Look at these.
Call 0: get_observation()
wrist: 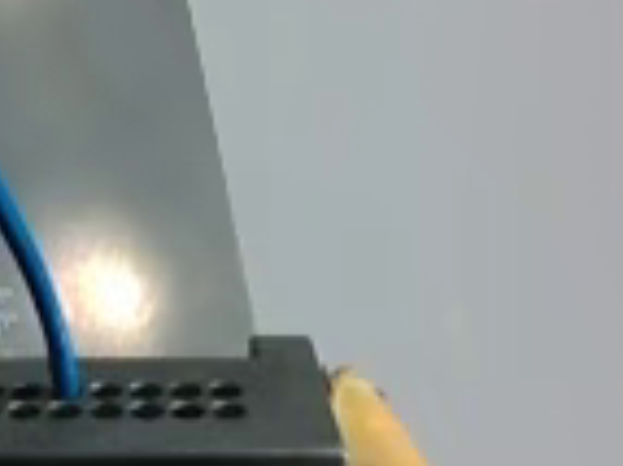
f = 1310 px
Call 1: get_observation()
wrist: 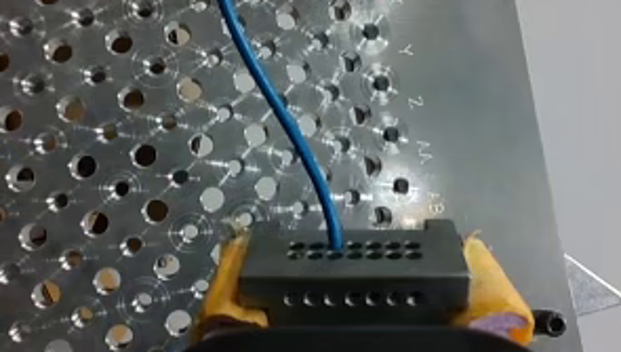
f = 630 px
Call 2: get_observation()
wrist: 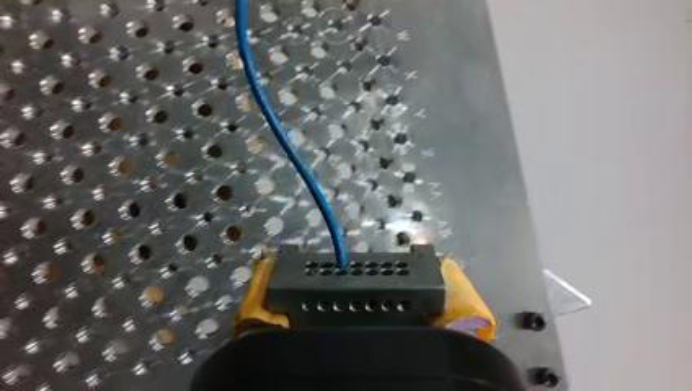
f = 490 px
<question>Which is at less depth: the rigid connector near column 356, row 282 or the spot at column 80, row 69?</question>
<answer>the rigid connector near column 356, row 282</answer>
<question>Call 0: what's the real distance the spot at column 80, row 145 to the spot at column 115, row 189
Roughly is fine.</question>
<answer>around 1 cm</answer>
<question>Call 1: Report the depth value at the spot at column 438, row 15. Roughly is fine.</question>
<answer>around 25 cm</answer>
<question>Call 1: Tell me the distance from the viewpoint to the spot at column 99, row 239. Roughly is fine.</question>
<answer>around 22 cm</answer>
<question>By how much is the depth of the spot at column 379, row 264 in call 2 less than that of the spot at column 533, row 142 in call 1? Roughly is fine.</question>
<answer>13 cm</answer>
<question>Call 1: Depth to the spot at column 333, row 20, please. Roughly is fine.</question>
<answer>around 24 cm</answer>
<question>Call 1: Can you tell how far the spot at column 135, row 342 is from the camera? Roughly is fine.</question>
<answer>around 23 cm</answer>
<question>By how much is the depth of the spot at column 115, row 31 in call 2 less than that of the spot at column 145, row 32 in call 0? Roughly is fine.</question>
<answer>3 cm</answer>
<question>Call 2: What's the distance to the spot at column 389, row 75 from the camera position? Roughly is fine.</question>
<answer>around 25 cm</answer>
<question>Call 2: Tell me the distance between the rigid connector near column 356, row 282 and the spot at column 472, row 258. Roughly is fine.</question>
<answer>around 15 cm</answer>
